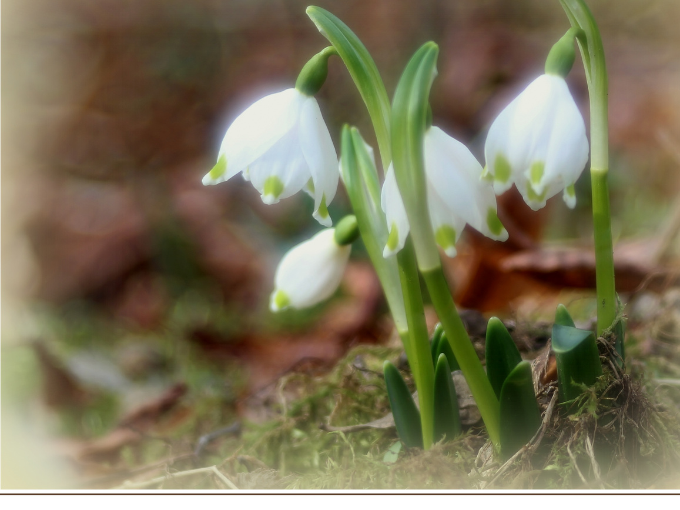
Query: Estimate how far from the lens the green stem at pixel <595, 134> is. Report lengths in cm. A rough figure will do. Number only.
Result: 15
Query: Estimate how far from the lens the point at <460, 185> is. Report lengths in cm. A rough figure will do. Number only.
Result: 14
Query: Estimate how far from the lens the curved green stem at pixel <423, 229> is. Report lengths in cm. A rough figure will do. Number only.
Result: 13
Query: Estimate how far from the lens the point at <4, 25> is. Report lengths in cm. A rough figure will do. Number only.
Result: 19
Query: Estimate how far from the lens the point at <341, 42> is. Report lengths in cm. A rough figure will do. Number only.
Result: 14
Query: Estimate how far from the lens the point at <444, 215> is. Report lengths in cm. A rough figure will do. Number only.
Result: 14
